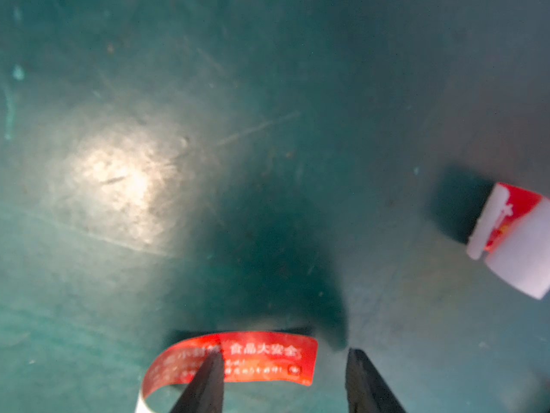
Measured at the fingertips, my distance to the pale red label at (263,355) is 0.3 in.
